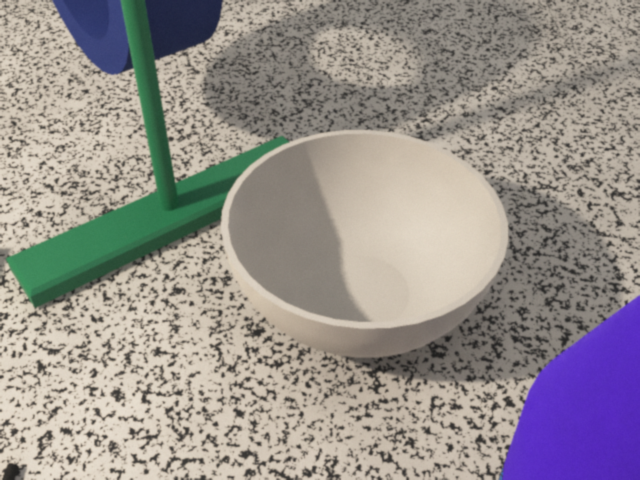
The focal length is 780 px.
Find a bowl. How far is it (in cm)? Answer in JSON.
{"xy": [363, 240], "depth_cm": 38.6}
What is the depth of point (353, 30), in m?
0.539
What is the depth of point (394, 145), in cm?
37.2
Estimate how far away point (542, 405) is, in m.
0.155
